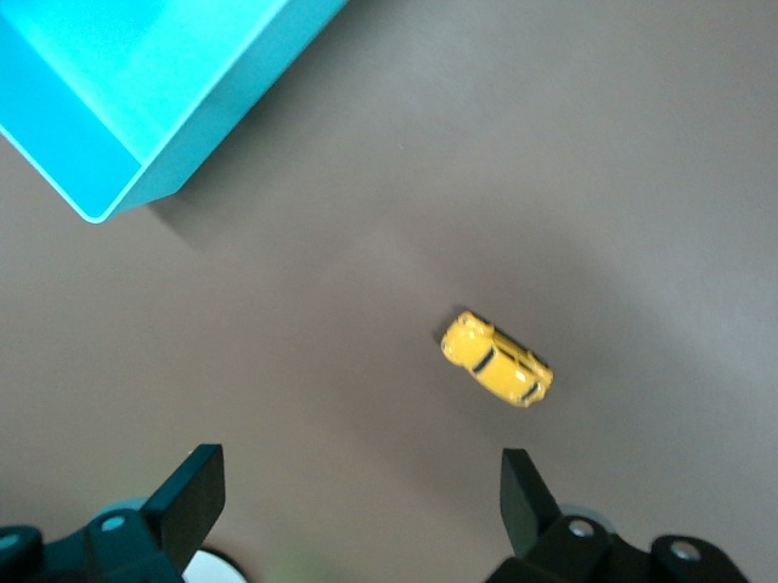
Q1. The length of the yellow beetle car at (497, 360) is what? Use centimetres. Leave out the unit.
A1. 11.0

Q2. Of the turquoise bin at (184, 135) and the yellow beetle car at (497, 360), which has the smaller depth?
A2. turquoise bin

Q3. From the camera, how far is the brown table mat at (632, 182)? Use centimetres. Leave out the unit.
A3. 38.0

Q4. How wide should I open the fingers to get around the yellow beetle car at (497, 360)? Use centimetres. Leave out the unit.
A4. 4.9

